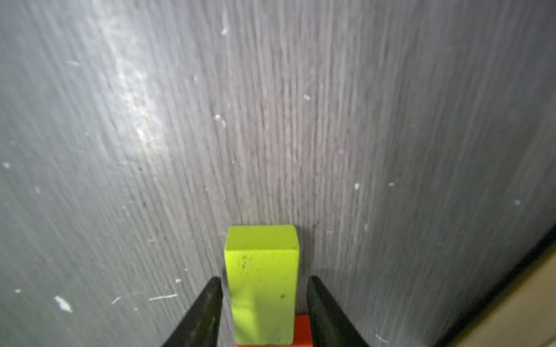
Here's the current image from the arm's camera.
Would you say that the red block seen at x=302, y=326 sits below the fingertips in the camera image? yes
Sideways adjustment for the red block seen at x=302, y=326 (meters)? right by 0.018
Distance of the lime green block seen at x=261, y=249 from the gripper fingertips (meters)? 0.032
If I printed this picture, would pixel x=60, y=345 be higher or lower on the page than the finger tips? lower
